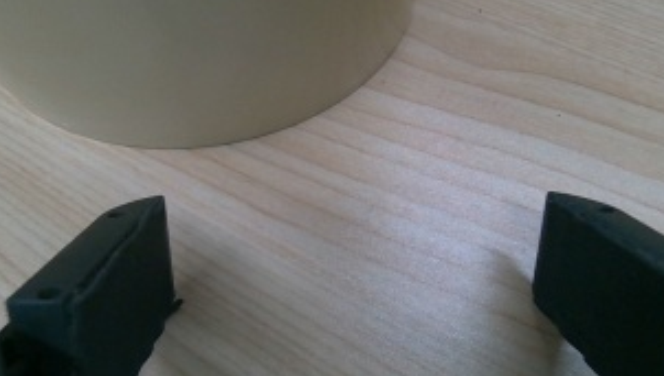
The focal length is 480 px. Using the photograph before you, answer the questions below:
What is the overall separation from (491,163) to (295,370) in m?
0.067

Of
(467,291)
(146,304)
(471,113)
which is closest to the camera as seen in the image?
(146,304)

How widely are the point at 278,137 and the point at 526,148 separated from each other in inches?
2.46

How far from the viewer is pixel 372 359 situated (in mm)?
96

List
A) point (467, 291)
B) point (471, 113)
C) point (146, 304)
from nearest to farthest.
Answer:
point (146, 304) < point (467, 291) < point (471, 113)

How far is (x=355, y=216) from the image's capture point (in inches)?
4.36

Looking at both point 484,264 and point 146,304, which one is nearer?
point 146,304

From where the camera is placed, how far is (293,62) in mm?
102

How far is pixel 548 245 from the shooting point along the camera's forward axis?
8.6cm

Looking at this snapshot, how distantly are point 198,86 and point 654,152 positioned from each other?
0.367 ft

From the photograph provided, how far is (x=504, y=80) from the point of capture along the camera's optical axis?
0.435 ft

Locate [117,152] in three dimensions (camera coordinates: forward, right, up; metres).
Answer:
(0.117, -0.054, 0.009)

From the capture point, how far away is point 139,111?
0.103 m

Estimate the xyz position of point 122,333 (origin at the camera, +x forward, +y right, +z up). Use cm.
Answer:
(6.3, -2.8, -1.9)

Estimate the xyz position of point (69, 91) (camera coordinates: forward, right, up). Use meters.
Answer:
(0.099, -0.056, 0.021)

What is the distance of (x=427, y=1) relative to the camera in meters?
0.148

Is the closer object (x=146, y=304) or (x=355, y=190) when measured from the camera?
(x=146, y=304)

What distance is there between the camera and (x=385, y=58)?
133mm

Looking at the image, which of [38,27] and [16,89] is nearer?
[38,27]

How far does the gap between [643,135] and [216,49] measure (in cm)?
10.8

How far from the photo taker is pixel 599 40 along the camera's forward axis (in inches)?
5.56

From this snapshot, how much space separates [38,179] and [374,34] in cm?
8.9

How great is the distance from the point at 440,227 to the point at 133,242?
6.9 centimetres
